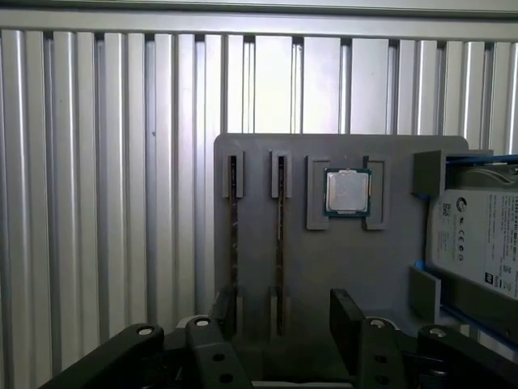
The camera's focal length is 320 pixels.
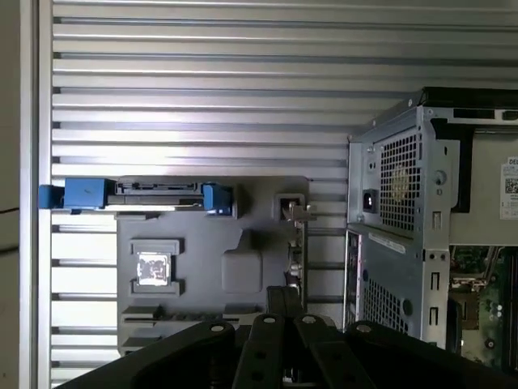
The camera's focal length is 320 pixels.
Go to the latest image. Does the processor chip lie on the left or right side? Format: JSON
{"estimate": "left"}
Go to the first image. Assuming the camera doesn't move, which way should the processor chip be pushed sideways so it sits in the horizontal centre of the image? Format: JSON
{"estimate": "left"}
